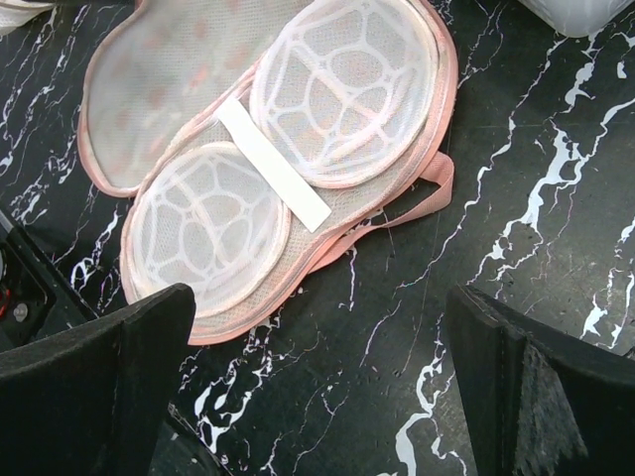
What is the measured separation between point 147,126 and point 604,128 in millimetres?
389

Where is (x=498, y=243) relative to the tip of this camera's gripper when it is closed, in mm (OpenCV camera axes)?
(114, -15, 116)

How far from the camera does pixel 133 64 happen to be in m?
0.441

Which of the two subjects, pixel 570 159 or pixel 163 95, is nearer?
pixel 570 159

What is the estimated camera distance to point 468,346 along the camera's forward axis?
4.85 inches

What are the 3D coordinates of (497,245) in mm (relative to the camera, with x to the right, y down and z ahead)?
(114, 5, 265)

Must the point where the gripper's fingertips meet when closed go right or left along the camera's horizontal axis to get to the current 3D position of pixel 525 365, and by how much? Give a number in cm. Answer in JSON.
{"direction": "right", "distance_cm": 4.3}

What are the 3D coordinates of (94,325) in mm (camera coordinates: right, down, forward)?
(-52, 21, 102)

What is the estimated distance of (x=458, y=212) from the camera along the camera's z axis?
28.0 cm

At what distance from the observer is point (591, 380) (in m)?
0.065

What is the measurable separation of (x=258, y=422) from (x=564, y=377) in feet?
0.941

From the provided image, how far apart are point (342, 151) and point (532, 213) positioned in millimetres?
138

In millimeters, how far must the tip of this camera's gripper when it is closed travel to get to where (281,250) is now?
168

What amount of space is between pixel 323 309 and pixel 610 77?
0.780 feet

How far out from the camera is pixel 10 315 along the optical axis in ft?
1.566

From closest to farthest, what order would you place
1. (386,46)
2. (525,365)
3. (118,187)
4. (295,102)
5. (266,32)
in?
(525,365) → (386,46) → (295,102) → (266,32) → (118,187)

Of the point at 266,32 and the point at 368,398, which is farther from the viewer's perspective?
the point at 266,32

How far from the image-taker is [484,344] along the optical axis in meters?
0.110

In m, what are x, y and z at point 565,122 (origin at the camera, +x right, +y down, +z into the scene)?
(0.154, -0.072, 0.259)

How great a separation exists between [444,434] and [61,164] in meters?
0.476

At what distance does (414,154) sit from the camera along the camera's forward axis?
27.2 cm

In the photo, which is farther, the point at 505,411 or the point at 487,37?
the point at 487,37

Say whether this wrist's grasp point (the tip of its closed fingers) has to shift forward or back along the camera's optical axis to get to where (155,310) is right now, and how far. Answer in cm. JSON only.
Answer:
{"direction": "back", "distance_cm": 3.1}

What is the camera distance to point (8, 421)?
0.065 m

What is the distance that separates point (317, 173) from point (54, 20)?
45.9 centimetres

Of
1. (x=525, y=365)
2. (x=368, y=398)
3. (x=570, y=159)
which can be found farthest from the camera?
(x=368, y=398)

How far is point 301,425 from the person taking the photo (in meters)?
0.304
